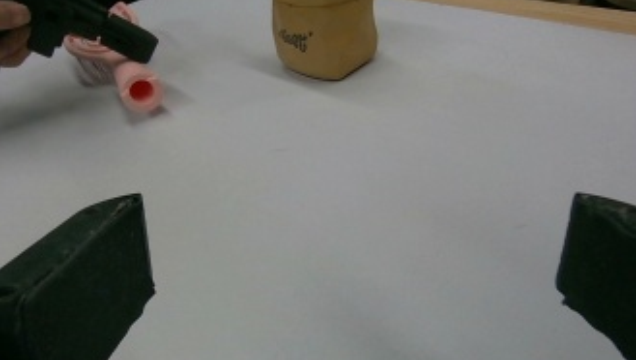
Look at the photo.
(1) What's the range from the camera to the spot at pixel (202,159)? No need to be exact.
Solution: 27 cm
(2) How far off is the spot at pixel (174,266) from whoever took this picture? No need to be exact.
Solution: 21 cm
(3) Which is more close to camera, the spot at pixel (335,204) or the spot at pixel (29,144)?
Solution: The spot at pixel (335,204)
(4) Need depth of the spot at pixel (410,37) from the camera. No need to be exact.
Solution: 37 cm
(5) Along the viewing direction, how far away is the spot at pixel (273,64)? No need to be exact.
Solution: 37 cm
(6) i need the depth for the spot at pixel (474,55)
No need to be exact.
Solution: 33 cm
